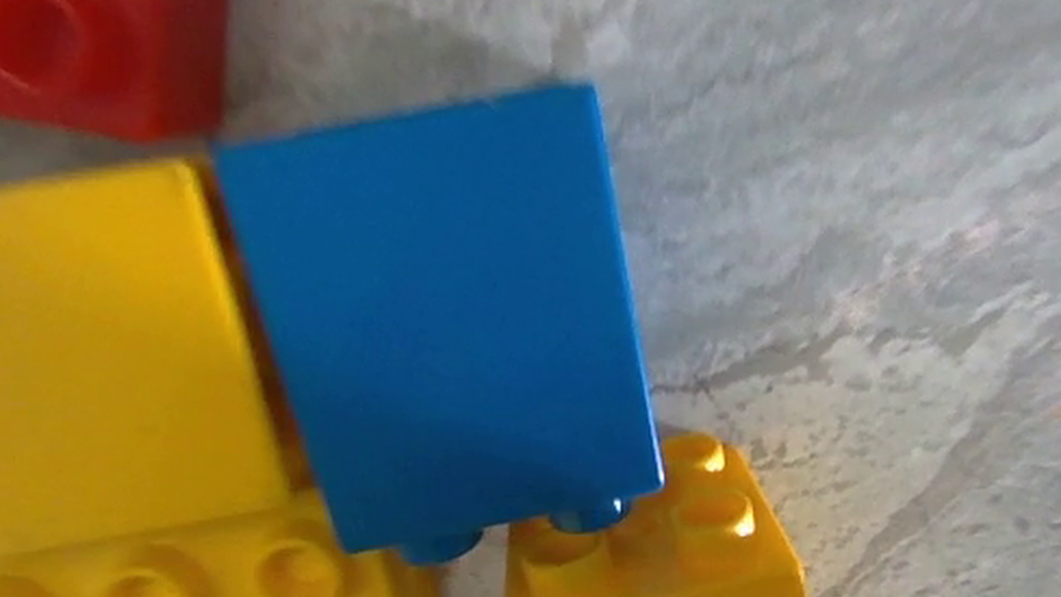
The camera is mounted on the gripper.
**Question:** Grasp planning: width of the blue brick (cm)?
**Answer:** 3.1

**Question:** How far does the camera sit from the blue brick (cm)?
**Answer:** 7.2

